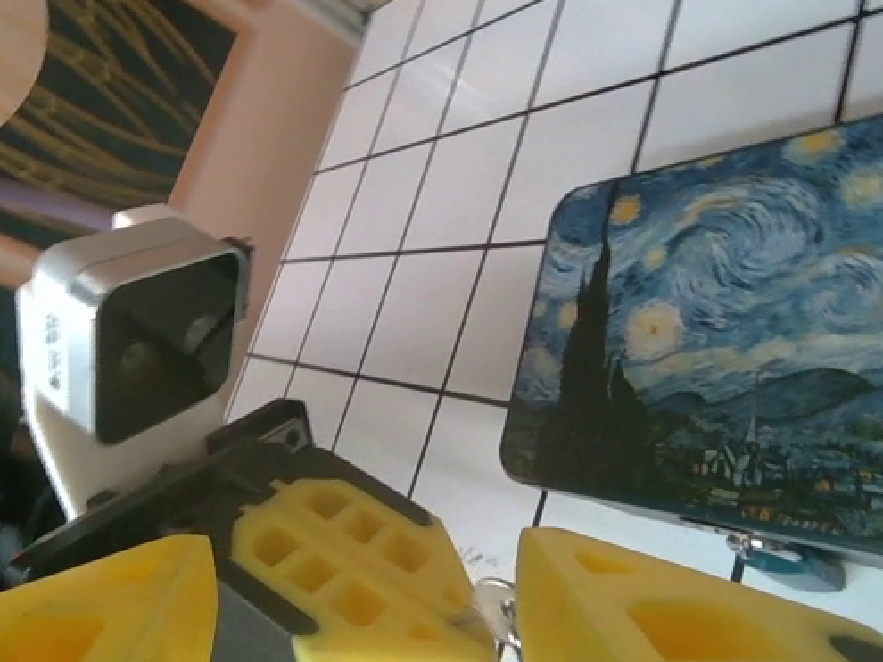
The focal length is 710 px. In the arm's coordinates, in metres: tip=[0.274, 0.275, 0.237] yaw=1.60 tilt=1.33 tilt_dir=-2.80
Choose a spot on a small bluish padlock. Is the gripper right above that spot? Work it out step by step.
Small bluish padlock: pixel (783, 559)
Spot straight below the gripper: right of the image
Gap right in the image ~ -0.021 m
Gap up in the image ~ 0.052 m
Image right, in the arm's axes = (cos(yaw), sin(yaw)) = (cos(1.60), sin(1.60)) = (-0.029, 1.000)
Image up, in the arm's axes = (-sin(yaw), cos(yaw)) = (-1.000, -0.029)
Move = gap right * image right + gap up * image up = -0.021 * (-0.029, 1.000) + 0.052 * (-1.000, -0.029) = (-0.051, -0.023) m
Goal = tip + move = (0.274, 0.275) + (-0.051, -0.023) = (0.223, 0.252) m
Length of the move = sqrt((-0.051)**2 + (-0.023)**2) = 0.056 m
Lined up (within 0.02 m)? 0.056 >= 0.02, so no
